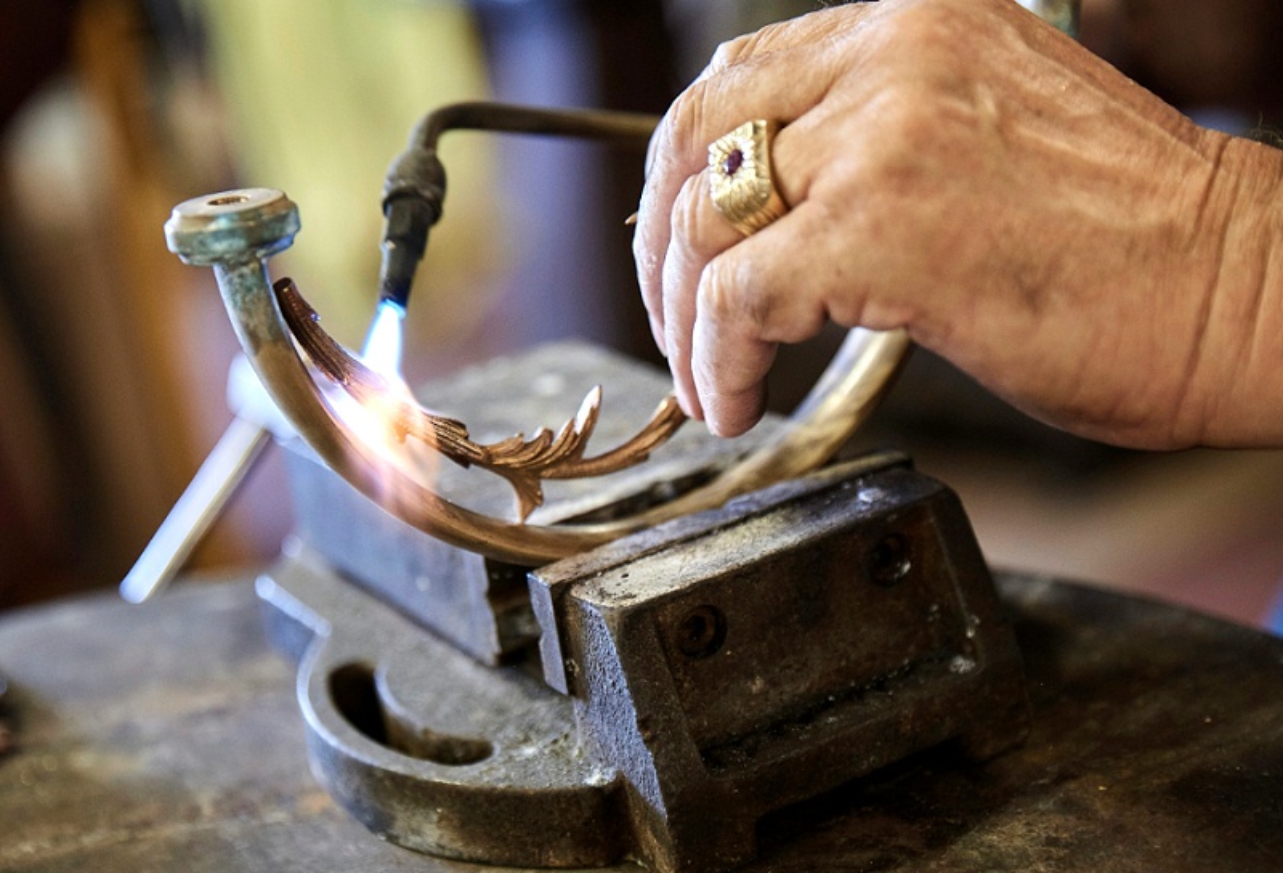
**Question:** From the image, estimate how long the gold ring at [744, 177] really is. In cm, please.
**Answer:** around 2.9 cm

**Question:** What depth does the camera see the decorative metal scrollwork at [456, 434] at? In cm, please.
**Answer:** around 60.1 cm

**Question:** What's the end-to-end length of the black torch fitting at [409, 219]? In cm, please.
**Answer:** around 4.6 cm

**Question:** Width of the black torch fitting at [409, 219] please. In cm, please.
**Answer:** around 1.5 cm

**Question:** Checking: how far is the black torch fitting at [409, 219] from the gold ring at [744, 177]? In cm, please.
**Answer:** around 11.0 cm

